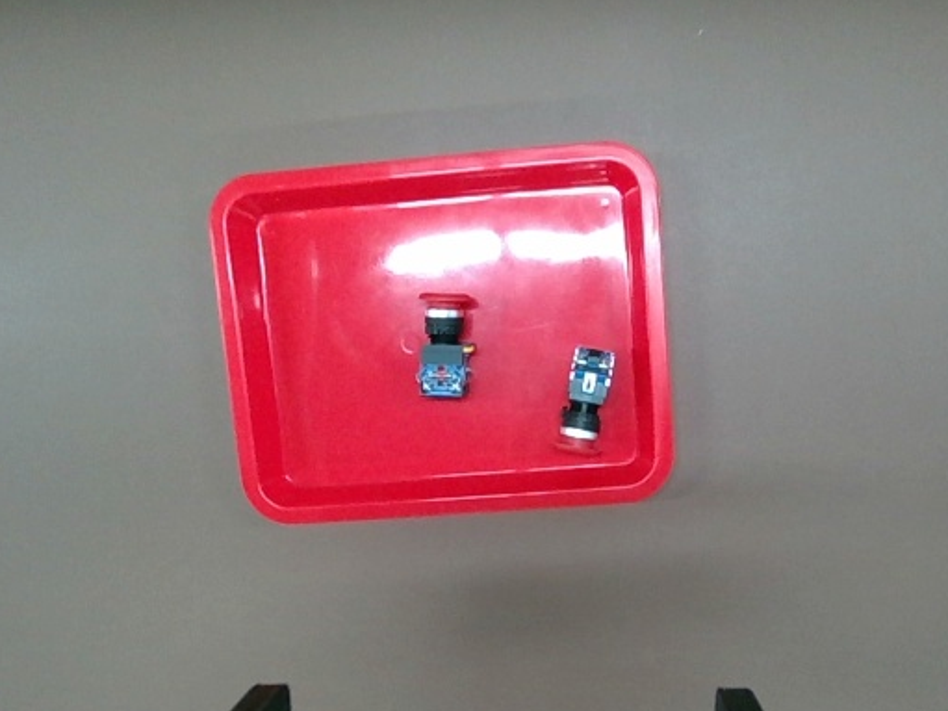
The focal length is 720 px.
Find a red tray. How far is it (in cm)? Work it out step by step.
Pixel: (333, 255)
Endpoints: (228, 353), (662, 318)
Size in pixels = sqrt((662 - 228)^2 + (353 - 318)^2) = 435 px
Physical size: about 32.9 cm
Distance = focal length * physical size / size in pixels = 720 * 32.9 / 435 = 54.5 cm
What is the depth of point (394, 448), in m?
0.574
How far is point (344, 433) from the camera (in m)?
0.574
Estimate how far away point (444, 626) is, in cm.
58.9
